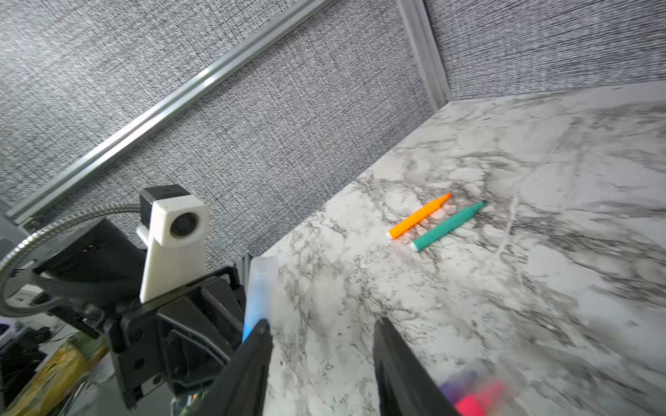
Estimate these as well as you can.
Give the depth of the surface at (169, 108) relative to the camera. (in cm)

Roughly 50.7 cm

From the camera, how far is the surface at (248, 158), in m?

Roughly 0.609 m

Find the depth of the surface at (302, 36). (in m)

Roughly 0.574 m

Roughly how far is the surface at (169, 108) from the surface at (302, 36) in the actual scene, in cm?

Roughly 34.9 cm

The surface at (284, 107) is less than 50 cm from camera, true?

Nope

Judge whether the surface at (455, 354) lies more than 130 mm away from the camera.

Yep

